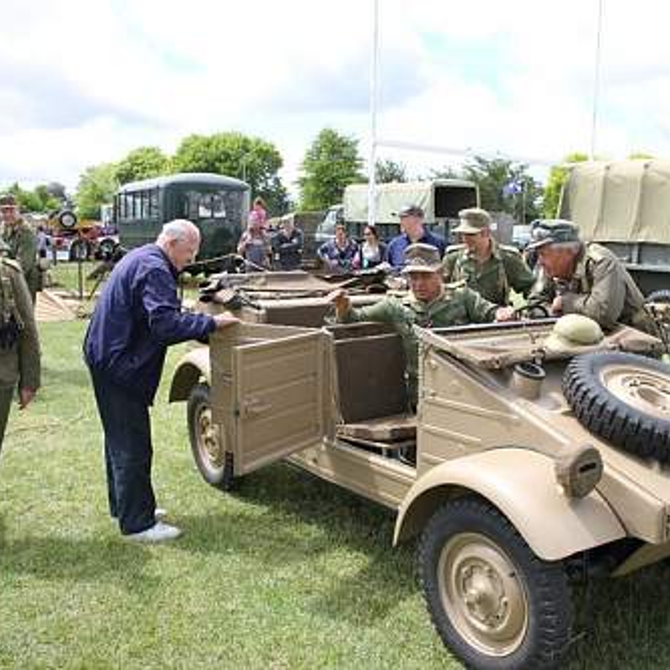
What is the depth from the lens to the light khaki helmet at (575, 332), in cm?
363.5
